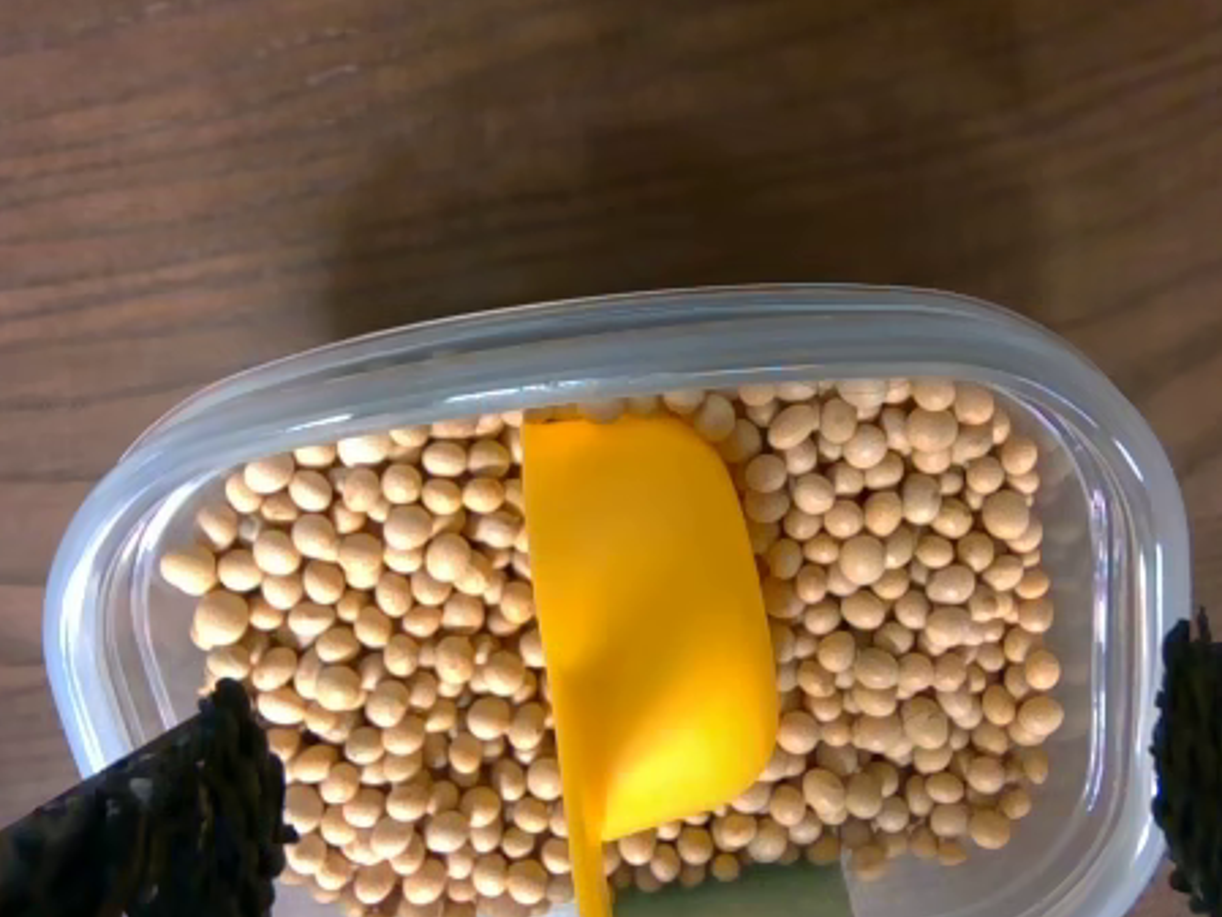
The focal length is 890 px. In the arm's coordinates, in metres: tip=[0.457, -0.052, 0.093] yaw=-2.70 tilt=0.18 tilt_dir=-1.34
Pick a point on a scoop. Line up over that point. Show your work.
Scoop: at (643, 559)
Spot straight below the gripper: (676, 603)
Offset right in the image ≈ -0.005 m
Offset up in the image ≈ 0.007 m
Image right, in the arm's axes = (cos(yaw), sin(yaw)) = (cos(-2.70), sin(-2.70)) = (-0.904, -0.427)
Image up, in the arm's axes = (-sin(yaw), cos(yaw)) = (0.427, -0.904)
Move = offset right * image right + offset up * image up = -0.005 * (-0.904, -0.427) + 0.007 * (0.427, -0.904) = (0.008, -0.004) m
Target = tip + move = (0.457, -0.052) + (0.008, -0.004) = (0.465, -0.056) m
Distance to move = sqrt(0.008^2 + (-0.004)^2) = 0.009 m
Lined up before the move (within 0.02 m)? 0.009 < 0.02, so yes
